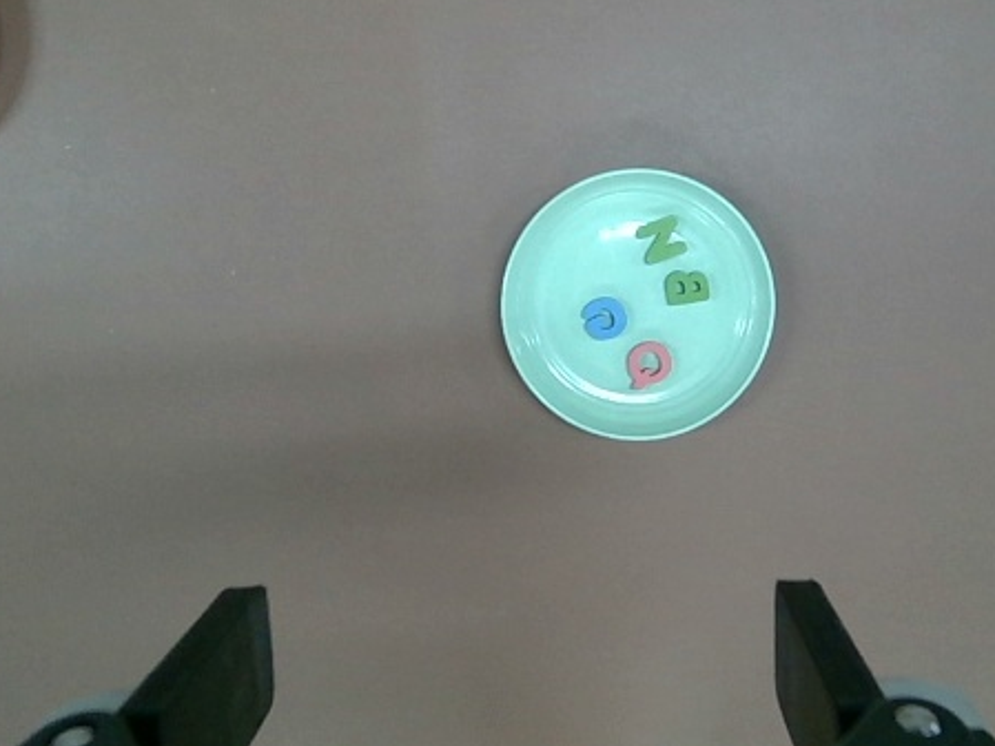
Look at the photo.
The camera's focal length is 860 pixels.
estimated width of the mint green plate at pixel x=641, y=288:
19.7 centimeters
